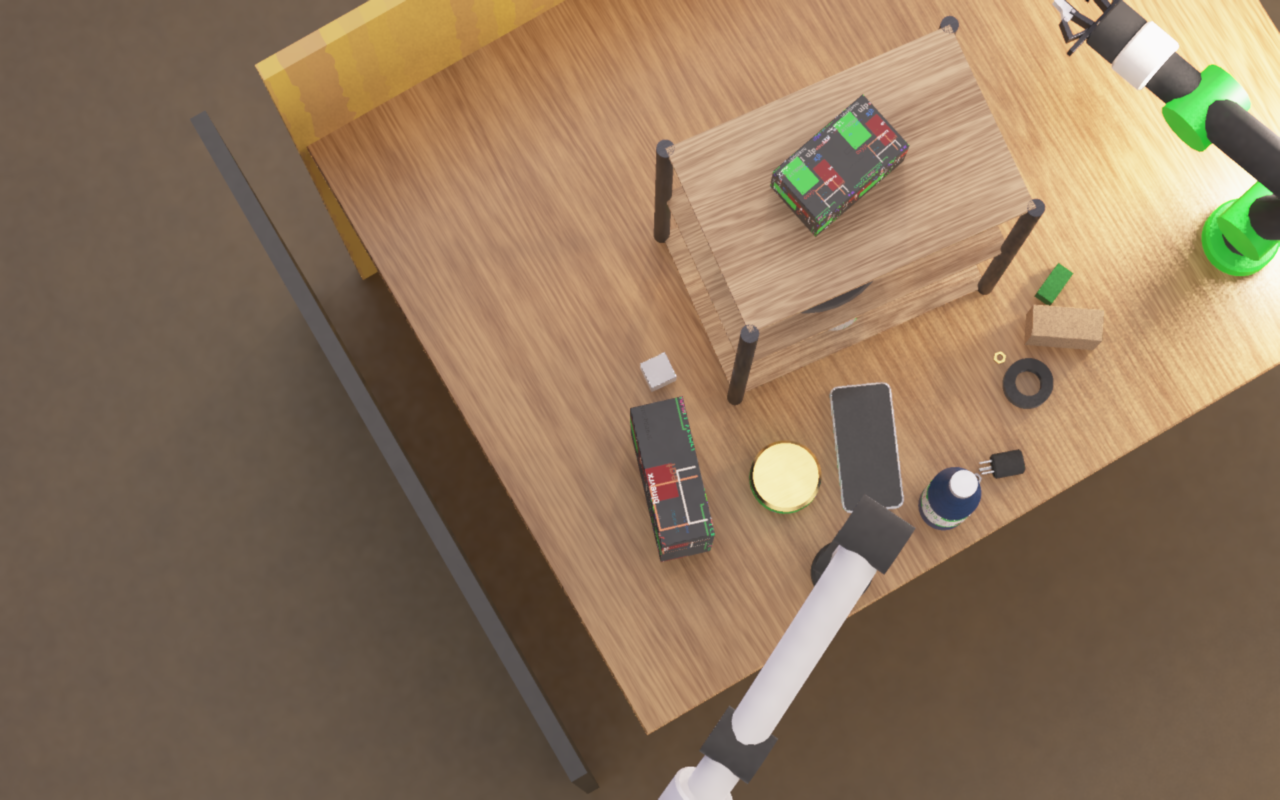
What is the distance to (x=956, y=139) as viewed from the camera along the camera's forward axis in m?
3.18

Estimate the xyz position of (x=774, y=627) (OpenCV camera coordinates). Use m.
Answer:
(0.160, 0.270, 3.576)

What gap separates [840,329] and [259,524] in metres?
1.21

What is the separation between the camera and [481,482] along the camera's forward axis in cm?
447.5

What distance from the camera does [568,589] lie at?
11.751ft

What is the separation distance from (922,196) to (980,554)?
1.38 m

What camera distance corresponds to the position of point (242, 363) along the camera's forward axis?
4.50 meters

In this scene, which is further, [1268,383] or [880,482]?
[1268,383]

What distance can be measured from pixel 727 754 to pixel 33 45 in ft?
6.68

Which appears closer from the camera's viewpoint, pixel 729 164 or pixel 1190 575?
pixel 729 164

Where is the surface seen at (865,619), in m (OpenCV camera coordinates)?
(0.333, 0.324, 4.447)

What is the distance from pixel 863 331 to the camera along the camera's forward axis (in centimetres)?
361.7

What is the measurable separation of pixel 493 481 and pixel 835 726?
62.2 centimetres

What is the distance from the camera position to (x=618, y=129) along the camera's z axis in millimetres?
3661

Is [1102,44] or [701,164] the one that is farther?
[1102,44]

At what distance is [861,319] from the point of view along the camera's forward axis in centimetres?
361.9

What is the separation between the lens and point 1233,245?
3539 millimetres

